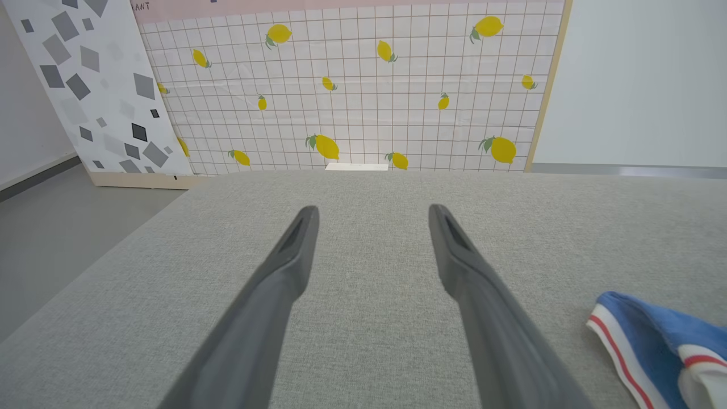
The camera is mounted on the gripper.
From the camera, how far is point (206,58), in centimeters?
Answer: Point (206,58) has a depth from the camera of 88 cm.
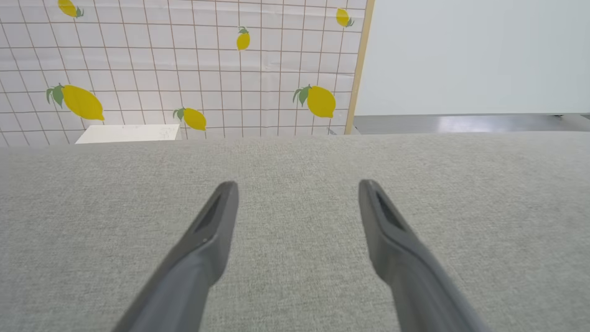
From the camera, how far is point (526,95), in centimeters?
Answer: Point (526,95) has a depth from the camera of 117 cm.
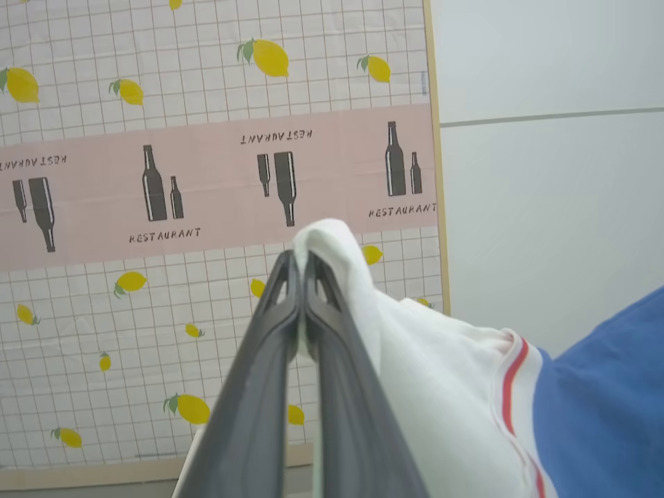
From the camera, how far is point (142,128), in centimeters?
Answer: Point (142,128) has a depth from the camera of 73 cm.
